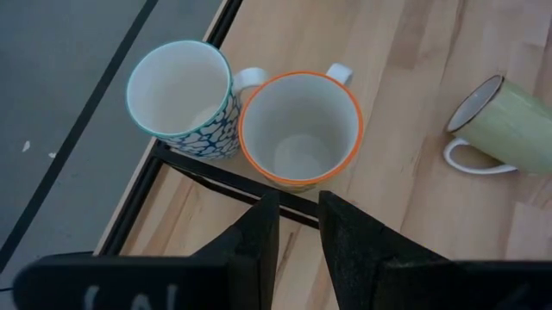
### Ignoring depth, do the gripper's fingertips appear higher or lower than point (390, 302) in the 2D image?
higher

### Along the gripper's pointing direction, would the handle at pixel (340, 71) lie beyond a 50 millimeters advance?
yes

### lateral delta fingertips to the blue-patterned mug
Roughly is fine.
left: 88 millimeters

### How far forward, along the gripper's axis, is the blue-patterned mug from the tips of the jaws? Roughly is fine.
approx. 139 millimeters

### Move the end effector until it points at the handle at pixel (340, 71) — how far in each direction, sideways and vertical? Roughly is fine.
right: 37 millimeters and up: 45 millimeters

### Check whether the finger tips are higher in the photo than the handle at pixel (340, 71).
no

